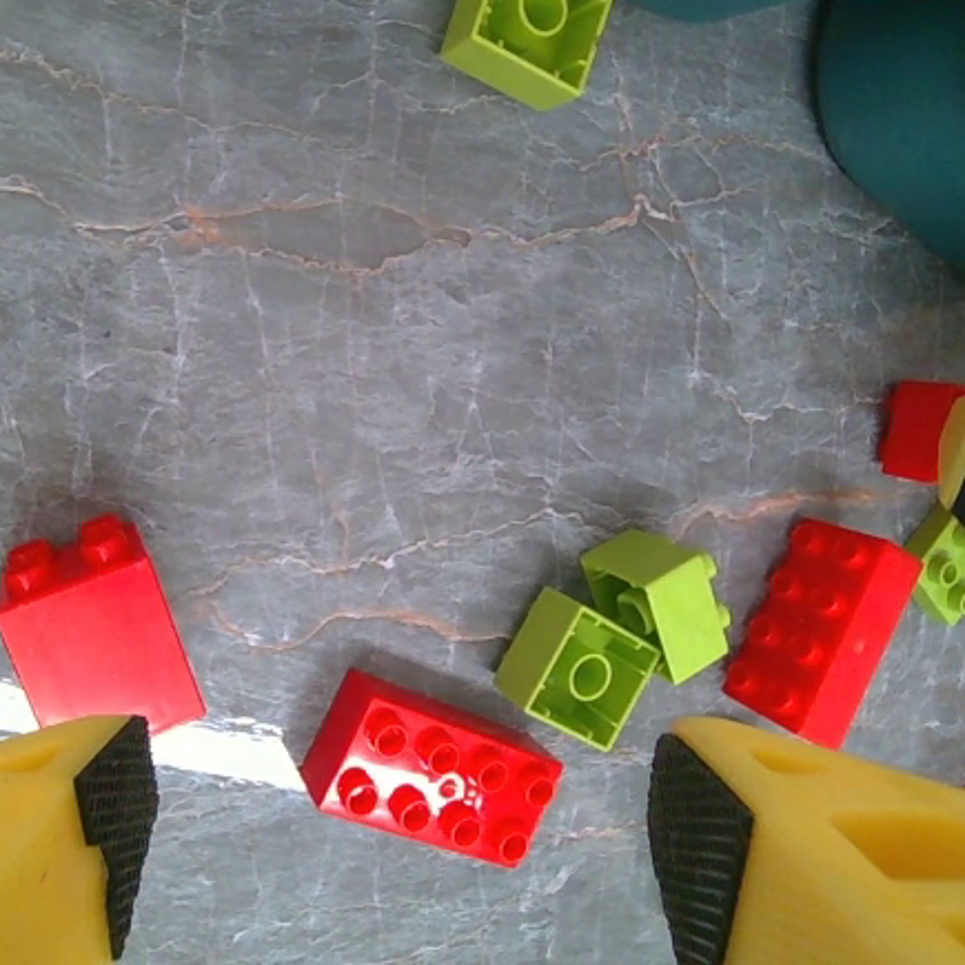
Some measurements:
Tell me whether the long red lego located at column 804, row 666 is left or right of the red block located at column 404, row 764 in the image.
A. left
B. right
B.
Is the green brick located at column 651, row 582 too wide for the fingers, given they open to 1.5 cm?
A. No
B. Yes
B.
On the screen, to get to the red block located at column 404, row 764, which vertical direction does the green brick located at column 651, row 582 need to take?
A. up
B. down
B.
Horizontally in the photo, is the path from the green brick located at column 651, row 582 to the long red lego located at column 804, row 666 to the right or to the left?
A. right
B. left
A.
